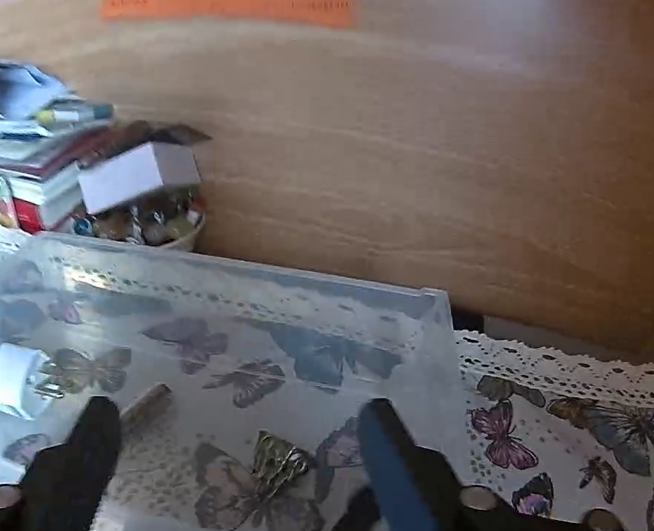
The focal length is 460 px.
Input: Range to the spot at column 499, row 151?
Output: 31.9 centimeters
Input: Tell me the distance between the spot at column 528, row 208 and the spot at column 104, row 529.
Output: 35.3 centimeters
Input: Given the spot at column 104, row 529 and the spot at column 457, row 308, return the one farther from the camera.
Output: the spot at column 457, row 308
Input: Tell me the distance from the viewpoint to the spot at column 305, row 497.
Output: 21.2 centimeters
Input: Is it the spot at column 528, row 208 or the spot at column 401, row 455 that's farther from the camera?
Output: the spot at column 528, row 208
Input: Based on this photo, what's the distance between the spot at column 457, row 308 and the spot at column 499, row 151?
Output: 13.0 centimeters
Input: Along the viewing direction, how far away is the spot at column 167, row 103?
Output: 34.7 centimeters
